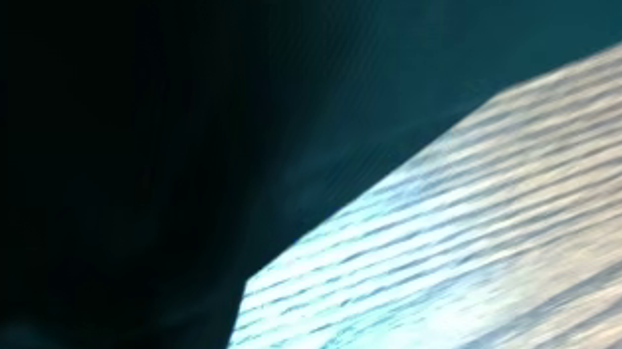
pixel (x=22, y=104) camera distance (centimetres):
9.1
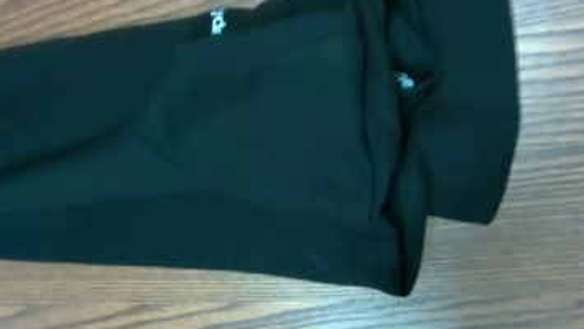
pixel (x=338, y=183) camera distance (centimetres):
34.9
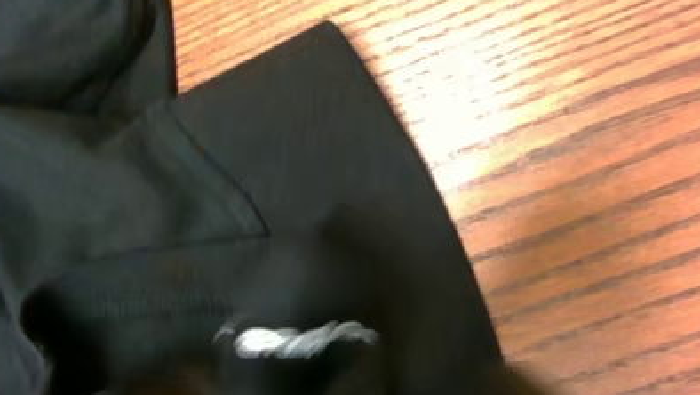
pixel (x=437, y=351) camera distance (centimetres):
17.8
